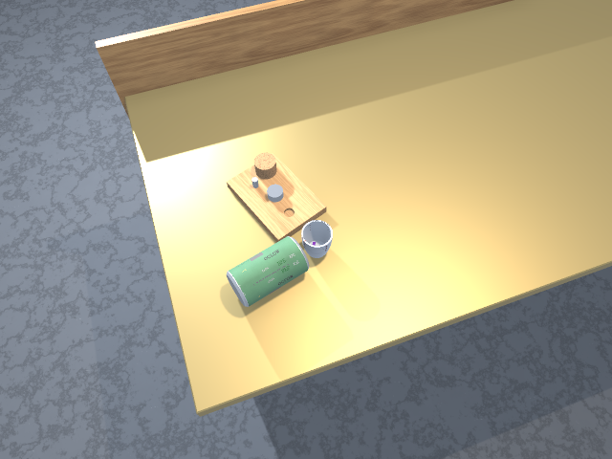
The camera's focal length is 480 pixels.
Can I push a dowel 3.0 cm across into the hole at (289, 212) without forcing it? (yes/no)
no
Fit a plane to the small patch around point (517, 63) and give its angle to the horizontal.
approximately 0°
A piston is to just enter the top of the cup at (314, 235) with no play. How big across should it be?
approximately 4.7 cm
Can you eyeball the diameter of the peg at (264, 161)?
approximately 4.0 cm
